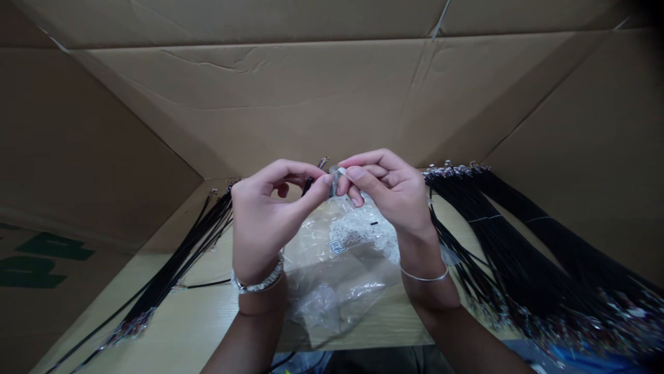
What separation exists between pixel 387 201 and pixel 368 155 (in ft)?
0.190

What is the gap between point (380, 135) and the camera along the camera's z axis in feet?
1.726

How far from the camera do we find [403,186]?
15.1cm

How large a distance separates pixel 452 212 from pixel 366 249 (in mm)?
304

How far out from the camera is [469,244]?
1.279 feet

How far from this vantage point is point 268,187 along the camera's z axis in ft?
0.428

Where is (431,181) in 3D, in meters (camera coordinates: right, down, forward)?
(0.341, -0.029, 0.547)

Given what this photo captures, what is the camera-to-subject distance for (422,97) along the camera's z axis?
42.6 centimetres

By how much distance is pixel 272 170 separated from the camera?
13.1 centimetres

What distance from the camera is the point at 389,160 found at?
15.0 centimetres

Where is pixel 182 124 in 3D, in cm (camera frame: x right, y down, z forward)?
(-40.3, -23.1, 44.2)

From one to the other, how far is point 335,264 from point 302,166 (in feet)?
1.091

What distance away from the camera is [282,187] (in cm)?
18.5

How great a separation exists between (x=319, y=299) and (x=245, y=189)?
1.050ft

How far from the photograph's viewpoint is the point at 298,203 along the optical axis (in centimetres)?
13.5

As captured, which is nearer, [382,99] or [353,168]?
[353,168]

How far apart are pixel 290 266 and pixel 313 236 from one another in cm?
10.0

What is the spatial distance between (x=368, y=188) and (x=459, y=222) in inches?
17.88

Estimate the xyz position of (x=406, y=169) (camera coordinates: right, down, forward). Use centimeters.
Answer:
(6.9, -2.3, 14.7)
